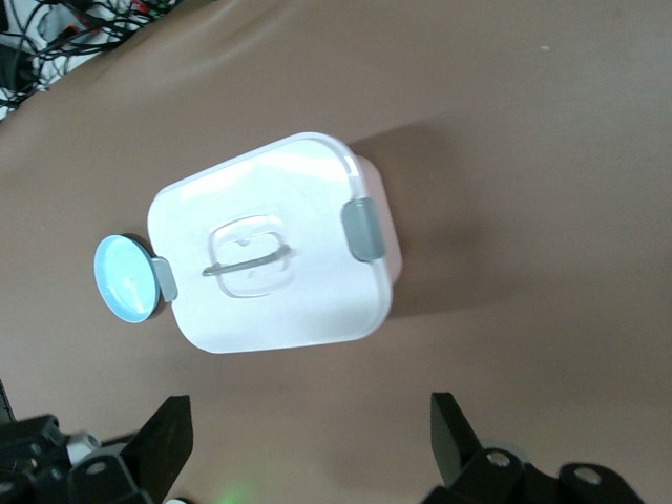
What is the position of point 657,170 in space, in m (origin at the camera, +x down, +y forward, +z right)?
(-0.088, 0.428, 0.340)

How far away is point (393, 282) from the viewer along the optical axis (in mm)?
542

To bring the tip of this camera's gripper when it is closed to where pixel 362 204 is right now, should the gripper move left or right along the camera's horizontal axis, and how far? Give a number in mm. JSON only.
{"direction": "right", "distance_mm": 36}

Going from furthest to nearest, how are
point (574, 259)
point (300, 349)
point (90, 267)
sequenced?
point (90, 267), point (300, 349), point (574, 259)

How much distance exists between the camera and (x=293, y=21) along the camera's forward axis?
56.7cm

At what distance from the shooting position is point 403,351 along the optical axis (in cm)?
60.3

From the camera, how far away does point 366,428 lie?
26.10 inches

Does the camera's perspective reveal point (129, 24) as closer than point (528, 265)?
No

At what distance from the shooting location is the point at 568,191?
46.7 cm

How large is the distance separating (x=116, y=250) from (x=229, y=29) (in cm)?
48.7

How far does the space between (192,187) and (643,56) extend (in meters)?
0.519

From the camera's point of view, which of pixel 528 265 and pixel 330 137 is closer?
pixel 330 137

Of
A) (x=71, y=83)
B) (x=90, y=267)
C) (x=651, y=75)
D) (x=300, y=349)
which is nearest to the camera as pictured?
(x=651, y=75)

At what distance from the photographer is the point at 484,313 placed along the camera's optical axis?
1.771ft

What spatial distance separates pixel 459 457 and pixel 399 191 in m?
0.467

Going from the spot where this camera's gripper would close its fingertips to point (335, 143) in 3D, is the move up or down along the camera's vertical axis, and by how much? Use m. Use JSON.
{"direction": "up", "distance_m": 0.175}

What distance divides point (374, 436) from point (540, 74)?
0.567m

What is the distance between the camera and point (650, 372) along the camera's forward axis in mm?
470

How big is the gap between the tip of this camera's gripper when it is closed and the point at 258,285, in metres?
0.351

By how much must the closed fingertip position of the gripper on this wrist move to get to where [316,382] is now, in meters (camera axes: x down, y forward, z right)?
(0.158, 0.523, -0.026)

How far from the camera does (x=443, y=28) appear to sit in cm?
48.7

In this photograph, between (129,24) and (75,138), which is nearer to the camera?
(129,24)

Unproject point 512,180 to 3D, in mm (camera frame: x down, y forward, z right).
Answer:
(-89, 491, 211)

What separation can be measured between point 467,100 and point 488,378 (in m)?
0.368

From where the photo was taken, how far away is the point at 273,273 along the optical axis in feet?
1.601

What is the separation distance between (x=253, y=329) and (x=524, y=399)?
14.65 inches

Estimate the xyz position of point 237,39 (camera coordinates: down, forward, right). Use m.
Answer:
(-0.324, 0.611, -0.152)
